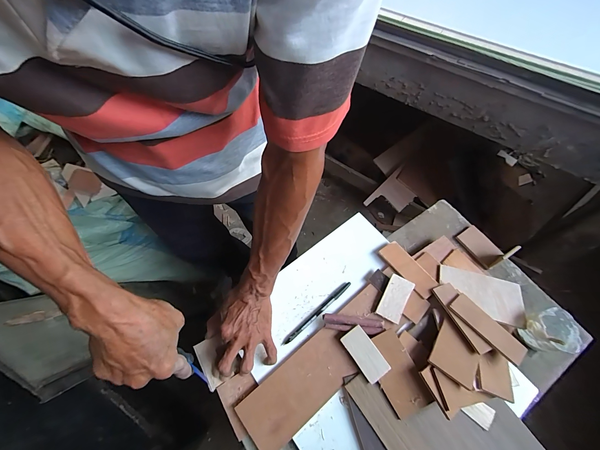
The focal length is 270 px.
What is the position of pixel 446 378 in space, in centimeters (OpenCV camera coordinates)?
(20.7, 21.8, 38.5)

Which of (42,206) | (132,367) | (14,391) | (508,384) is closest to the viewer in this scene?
(42,206)

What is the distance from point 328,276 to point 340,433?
0.770ft

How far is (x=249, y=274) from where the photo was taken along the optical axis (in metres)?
0.408

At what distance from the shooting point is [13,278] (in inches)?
27.42

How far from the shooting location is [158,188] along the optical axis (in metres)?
0.432

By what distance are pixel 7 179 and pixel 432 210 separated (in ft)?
2.109

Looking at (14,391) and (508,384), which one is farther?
(14,391)

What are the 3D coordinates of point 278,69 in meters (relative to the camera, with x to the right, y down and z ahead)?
(-0.016, -0.117, 0.203)

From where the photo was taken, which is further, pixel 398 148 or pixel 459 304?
pixel 398 148

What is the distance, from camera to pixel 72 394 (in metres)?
0.566

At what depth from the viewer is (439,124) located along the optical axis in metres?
1.038

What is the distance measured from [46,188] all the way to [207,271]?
82.5 cm

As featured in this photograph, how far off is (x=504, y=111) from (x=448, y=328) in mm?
533

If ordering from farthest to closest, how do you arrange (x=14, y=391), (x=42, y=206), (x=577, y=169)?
(x=577, y=169), (x=14, y=391), (x=42, y=206)

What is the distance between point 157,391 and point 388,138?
119.2cm

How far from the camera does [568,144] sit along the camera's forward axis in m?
0.613

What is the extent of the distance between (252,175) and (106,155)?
208mm

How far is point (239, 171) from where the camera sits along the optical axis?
0.447m

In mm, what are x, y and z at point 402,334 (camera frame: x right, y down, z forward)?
(167, 178, 443)

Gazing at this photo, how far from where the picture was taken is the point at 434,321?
44.9 centimetres

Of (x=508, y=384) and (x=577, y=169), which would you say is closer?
(x=508, y=384)

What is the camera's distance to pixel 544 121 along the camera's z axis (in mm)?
599
